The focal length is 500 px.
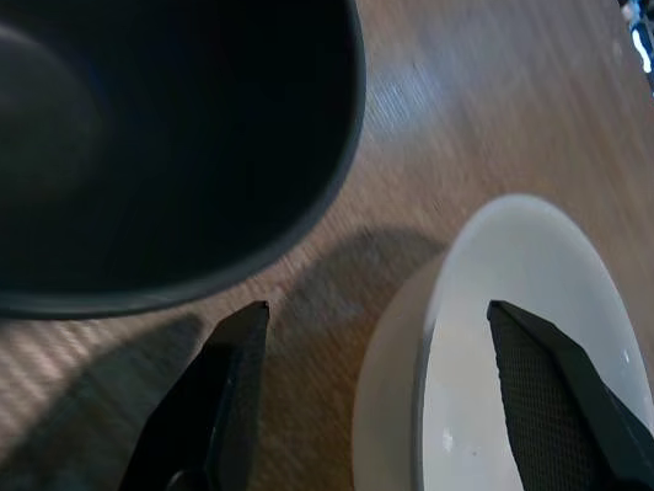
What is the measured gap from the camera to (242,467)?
0.080 meters

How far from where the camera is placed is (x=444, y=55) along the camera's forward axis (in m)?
0.241

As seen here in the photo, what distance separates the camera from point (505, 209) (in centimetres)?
14.3

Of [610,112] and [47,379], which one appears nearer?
[47,379]

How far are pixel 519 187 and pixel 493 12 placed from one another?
4.30 inches

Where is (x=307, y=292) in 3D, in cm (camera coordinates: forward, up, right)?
(15.3, -1.4, -0.6)

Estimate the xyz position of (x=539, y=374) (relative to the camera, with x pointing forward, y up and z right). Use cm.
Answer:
(8.6, -2.2, 3.6)

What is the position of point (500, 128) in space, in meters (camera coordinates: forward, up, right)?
(0.265, 0.061, 0.091)

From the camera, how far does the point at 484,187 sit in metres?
0.239

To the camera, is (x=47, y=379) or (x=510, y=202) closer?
(x=47, y=379)

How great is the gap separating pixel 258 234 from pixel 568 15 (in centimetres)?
39.9

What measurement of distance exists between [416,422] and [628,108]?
447 mm

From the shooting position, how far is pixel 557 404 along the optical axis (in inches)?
3.11

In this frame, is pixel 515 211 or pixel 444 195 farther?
pixel 444 195

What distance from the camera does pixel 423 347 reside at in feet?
0.332

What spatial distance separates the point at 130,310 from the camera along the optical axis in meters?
0.066

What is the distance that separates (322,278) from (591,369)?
0.294ft

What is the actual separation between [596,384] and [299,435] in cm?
8.4

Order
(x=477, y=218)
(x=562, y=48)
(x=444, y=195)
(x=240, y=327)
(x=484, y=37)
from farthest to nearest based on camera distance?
1. (x=562, y=48)
2. (x=484, y=37)
3. (x=444, y=195)
4. (x=477, y=218)
5. (x=240, y=327)

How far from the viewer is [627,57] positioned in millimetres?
476

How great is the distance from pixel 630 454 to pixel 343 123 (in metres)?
0.075

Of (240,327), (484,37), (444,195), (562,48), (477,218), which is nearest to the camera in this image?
(240,327)

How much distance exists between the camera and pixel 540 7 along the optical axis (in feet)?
1.150
